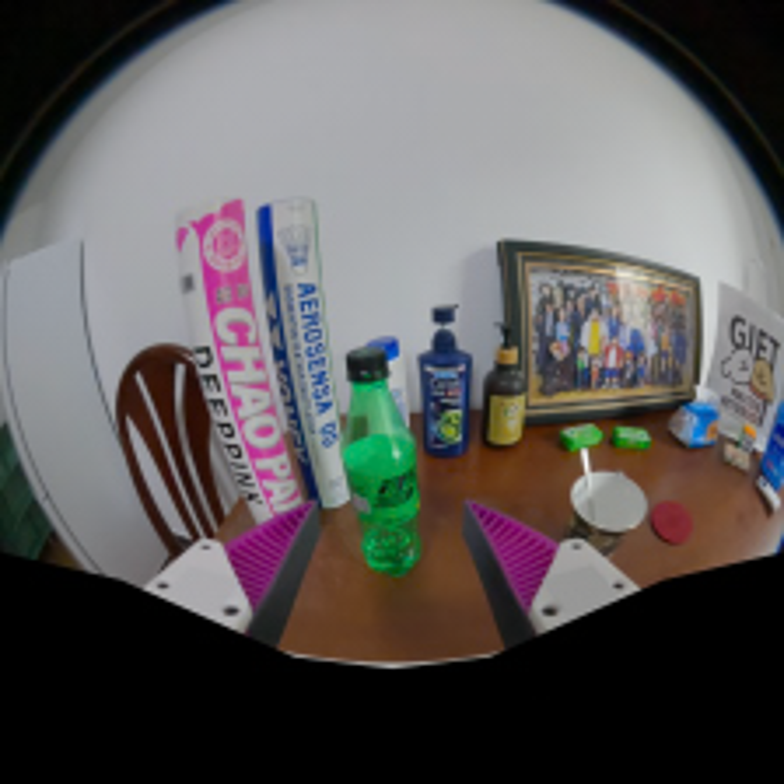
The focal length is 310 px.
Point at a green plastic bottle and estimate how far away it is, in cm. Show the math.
Pixel: (379, 453)
Opposite edges: (344, 464), (414, 459)
Size in the image = √((414 - 344)² + (464 - 459)²) = 70 px
Real size ≈ 5.6 cm
Depth = focal length · real size / size in the image = 310 · 5.6 / 70 = 24.8 cm
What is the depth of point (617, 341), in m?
0.504
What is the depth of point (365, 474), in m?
0.233
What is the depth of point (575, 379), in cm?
53.2
